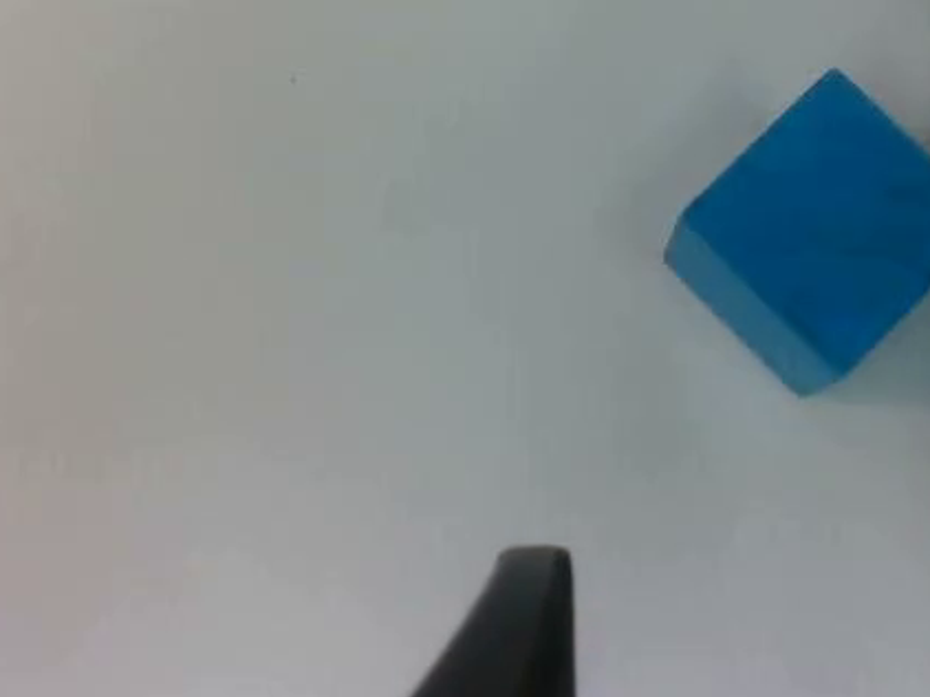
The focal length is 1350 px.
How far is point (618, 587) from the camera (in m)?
0.317
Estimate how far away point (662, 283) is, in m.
0.332
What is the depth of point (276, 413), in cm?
32.3
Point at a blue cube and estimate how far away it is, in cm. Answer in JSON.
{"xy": [827, 232], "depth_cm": 28.7}
